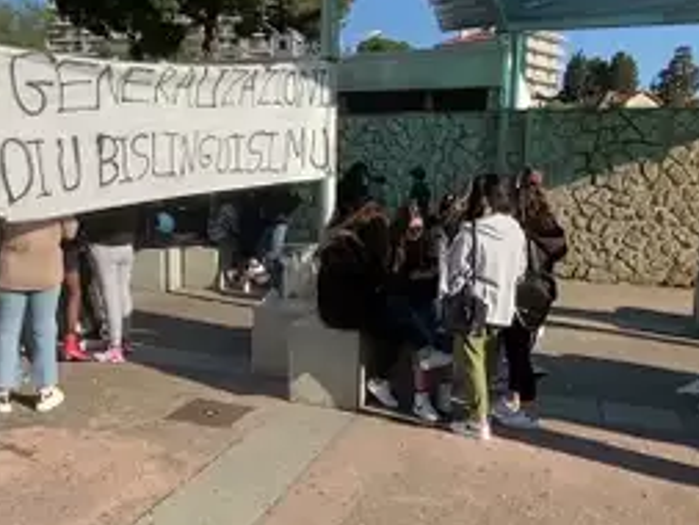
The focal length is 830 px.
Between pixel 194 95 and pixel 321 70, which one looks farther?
pixel 321 70

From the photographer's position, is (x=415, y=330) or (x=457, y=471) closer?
(x=457, y=471)

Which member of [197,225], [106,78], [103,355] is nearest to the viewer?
[106,78]

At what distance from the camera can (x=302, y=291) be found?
628 cm

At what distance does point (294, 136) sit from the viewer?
263 inches

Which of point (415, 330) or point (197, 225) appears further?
point (197, 225)

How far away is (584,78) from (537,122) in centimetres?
4688

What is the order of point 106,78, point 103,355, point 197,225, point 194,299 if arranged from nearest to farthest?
point 106,78
point 103,355
point 194,299
point 197,225

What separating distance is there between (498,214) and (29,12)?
48.6 metres

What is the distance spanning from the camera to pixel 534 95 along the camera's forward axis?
2164 centimetres

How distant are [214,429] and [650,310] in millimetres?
6503

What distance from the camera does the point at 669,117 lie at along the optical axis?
1159 cm

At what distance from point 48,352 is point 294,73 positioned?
299 centimetres

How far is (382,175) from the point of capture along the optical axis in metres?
13.3

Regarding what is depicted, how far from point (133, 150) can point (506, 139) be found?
318 inches

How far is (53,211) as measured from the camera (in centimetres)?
451

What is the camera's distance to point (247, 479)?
13.6 feet

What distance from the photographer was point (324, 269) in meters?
5.35

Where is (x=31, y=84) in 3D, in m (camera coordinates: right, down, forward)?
(-1.69, -0.95, 4.27)

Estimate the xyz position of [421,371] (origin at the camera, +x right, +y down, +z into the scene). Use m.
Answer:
(0.45, 0.71, 5.41)

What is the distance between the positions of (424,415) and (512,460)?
785 millimetres

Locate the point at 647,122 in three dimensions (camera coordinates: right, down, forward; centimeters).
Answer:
(405, -190, 1167)

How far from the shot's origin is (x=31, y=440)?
451 centimetres
